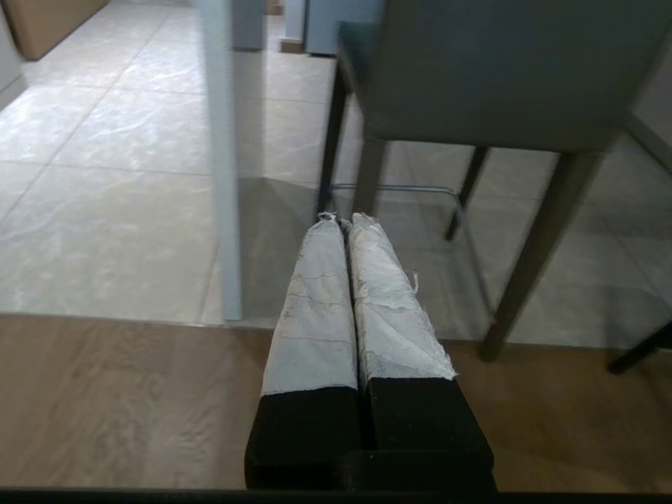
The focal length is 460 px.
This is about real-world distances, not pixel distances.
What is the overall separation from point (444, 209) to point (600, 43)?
90.2cm

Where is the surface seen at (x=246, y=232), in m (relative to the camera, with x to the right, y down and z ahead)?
(-0.204, -0.044, 1.023)

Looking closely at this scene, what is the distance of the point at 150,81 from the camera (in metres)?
1.960

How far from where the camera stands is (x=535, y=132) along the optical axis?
27.08 inches

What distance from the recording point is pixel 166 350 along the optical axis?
3.233ft

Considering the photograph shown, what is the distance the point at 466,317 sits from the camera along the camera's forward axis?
1.171 meters

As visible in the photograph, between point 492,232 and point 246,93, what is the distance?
915mm

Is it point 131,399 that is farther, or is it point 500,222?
point 500,222

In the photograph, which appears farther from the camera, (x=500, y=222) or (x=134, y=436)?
(x=500, y=222)

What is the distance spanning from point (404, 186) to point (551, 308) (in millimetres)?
541

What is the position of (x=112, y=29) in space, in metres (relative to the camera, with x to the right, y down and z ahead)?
(-1.209, -1.206, 2.371)

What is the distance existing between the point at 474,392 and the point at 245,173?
683mm

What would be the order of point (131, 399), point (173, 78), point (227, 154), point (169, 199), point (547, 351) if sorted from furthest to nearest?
1. point (173, 78)
2. point (169, 199)
3. point (547, 351)
4. point (131, 399)
5. point (227, 154)

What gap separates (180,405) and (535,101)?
0.828 m

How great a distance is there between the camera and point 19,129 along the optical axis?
61.75 inches

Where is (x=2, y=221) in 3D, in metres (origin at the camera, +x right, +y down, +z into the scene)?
(-0.943, -0.086, 1.210)

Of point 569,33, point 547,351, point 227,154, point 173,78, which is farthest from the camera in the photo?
point 173,78

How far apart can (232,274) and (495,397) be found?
63.1 centimetres

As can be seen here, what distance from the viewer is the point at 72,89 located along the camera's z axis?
1829 millimetres

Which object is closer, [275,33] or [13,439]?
[13,439]

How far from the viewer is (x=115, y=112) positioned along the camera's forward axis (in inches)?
68.21

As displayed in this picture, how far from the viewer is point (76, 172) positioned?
141.5cm

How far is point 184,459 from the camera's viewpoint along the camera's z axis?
825 millimetres
